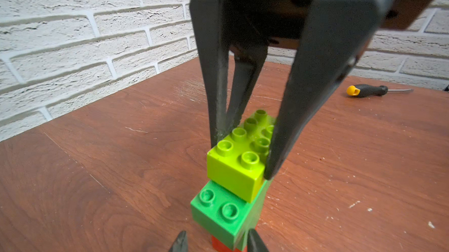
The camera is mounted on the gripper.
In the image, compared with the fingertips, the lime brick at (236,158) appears higher.
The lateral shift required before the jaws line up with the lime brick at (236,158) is 1 centimetre to the right.
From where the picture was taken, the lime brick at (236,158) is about 9 centimetres away.
